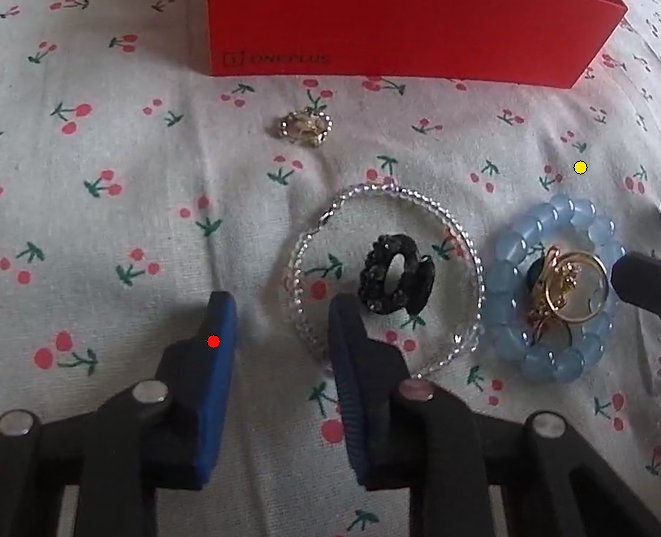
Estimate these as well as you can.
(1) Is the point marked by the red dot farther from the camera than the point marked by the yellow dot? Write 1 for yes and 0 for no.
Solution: 0
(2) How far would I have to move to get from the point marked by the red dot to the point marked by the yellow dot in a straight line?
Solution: About 160 mm.
